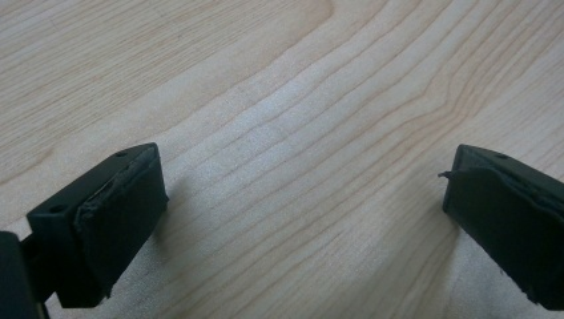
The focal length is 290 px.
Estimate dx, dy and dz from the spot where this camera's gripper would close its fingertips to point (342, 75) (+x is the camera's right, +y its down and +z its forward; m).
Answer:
(0.014, -0.040, 0.003)

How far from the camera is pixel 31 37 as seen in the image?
0.12 metres

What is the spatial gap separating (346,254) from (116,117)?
9.6 cm

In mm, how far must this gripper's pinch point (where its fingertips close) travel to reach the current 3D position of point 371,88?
43

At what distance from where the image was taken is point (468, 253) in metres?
0.09

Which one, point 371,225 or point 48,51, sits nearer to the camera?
point 371,225

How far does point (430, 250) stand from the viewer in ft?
0.30

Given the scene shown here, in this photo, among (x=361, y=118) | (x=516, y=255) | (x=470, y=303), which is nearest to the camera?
(x=516, y=255)

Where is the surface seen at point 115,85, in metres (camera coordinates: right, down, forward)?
(-0.065, -0.029, 0.113)

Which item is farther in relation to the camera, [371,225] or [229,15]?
[229,15]

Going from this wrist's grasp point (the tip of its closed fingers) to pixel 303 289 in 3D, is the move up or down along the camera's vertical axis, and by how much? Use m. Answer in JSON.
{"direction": "down", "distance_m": 0.033}

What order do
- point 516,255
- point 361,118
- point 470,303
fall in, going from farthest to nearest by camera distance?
point 361,118, point 470,303, point 516,255

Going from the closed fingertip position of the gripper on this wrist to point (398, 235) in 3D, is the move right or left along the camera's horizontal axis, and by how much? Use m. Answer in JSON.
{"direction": "right", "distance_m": 0.028}

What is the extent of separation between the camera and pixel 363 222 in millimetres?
95

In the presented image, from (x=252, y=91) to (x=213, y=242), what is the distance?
5.8 cm

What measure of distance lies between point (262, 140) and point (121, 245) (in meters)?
0.06

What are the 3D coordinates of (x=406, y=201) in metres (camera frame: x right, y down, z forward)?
(0.043, 0.014, 0.098)

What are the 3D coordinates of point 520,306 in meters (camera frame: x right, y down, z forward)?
(0.066, 0.040, 0.078)

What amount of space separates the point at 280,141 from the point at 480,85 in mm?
85

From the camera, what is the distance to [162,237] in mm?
92

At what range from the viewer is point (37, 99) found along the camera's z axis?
110 mm

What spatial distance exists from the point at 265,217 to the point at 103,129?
0.07 metres

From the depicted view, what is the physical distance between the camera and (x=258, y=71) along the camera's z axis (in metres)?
0.12

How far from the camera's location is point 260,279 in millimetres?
89

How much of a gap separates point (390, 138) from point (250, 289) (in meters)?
0.07

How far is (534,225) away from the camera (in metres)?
0.06
